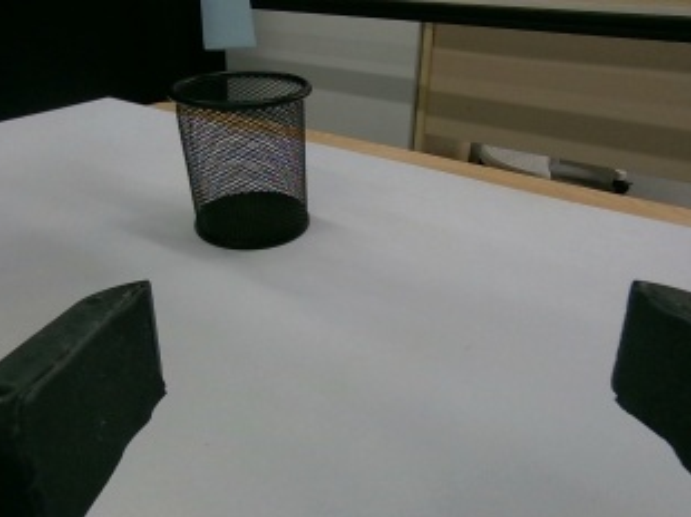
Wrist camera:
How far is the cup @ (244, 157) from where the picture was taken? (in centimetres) Approximately 29.4 centimetres.
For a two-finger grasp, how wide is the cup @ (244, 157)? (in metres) 0.075 metres or so.
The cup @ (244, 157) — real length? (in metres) Roughly 0.125 metres at its longest.
